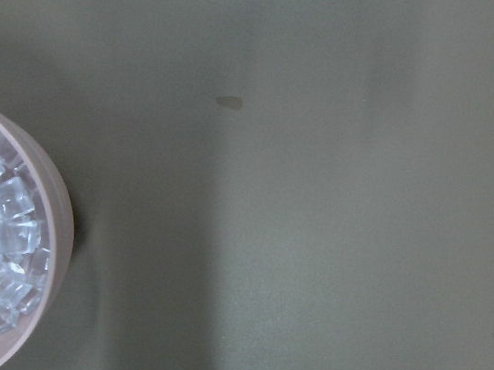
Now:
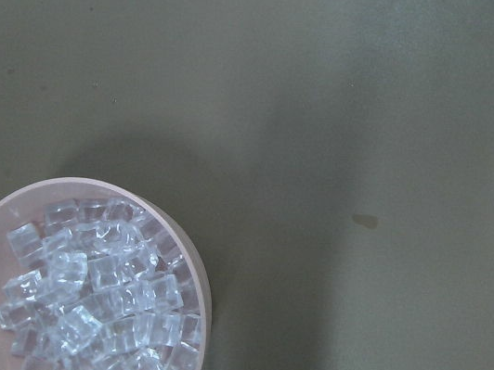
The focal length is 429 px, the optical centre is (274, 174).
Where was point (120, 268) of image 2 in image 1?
out of view
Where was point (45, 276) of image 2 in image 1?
out of view
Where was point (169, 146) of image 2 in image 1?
[4, 50]
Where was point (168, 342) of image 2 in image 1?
[27, 250]
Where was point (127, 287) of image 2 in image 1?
out of view
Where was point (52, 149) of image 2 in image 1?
out of view
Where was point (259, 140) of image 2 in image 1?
[105, 30]
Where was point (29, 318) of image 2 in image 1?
out of view
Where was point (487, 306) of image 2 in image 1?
[355, 169]
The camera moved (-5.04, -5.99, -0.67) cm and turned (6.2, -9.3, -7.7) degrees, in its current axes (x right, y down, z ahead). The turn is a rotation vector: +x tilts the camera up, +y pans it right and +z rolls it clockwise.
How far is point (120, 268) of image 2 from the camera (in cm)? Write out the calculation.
In image 1: out of view, so can't triangulate
Depth ≈ 33.1 cm
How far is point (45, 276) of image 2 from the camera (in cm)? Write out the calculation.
In image 1: out of view, so can't triangulate
Depth ≈ 33.7 cm
